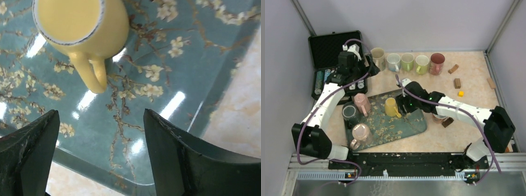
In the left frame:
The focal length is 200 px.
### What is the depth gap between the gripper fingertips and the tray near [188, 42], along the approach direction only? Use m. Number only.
0.108

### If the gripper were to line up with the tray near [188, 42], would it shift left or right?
right

